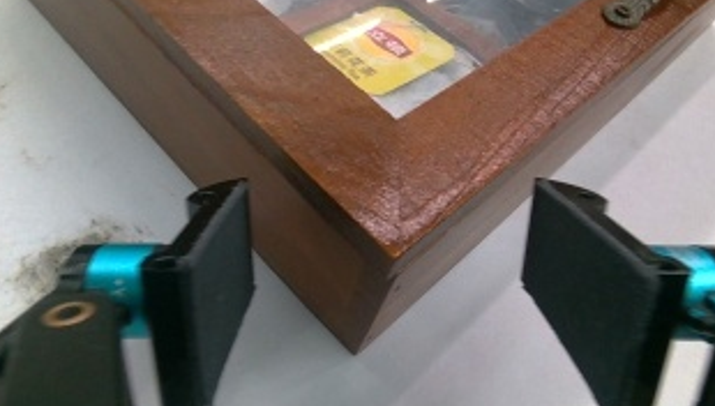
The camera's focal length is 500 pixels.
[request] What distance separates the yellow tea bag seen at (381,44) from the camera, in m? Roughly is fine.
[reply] 0.13 m
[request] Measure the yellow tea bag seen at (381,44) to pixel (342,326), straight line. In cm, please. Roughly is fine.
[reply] 7 cm
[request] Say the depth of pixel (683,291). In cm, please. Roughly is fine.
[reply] 7 cm
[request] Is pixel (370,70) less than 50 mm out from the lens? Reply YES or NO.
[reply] NO
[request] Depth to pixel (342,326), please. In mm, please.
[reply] 128 mm
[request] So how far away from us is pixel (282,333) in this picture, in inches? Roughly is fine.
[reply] 5 in
